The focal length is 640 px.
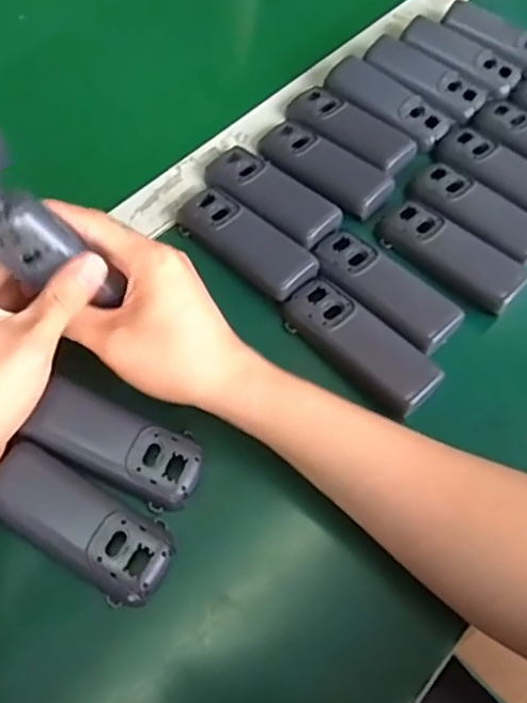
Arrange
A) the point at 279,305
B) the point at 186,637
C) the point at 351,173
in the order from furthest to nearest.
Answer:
the point at 186,637
the point at 351,173
the point at 279,305

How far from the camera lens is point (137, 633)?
666 millimetres

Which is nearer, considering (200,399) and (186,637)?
(200,399)

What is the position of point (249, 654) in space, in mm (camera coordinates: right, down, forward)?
(-18, 311, 688)

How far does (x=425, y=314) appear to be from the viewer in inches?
16.69

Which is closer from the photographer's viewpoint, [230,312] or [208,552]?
[230,312]

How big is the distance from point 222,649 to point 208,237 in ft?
1.49

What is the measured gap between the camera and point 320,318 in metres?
0.42

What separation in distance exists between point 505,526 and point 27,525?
0.786 feet

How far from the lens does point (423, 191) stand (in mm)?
475

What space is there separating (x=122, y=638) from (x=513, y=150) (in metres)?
0.58

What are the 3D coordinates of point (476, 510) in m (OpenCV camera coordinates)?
(0.101, 0.075, 0.326)

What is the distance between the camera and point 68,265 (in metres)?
0.34

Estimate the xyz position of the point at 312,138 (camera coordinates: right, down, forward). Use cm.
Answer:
(3.6, -16.4, 48.5)

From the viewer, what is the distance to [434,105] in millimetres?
520

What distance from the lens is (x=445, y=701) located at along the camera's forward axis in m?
0.52

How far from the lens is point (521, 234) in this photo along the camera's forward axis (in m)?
0.46

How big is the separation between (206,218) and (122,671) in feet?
1.55

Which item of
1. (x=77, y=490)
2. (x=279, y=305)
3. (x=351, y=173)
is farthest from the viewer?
(x=351, y=173)

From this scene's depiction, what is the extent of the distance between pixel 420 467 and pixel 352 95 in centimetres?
31.9

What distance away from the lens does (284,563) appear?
70.0cm

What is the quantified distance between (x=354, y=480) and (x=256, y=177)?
0.23 metres

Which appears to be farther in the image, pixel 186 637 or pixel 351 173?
pixel 186 637
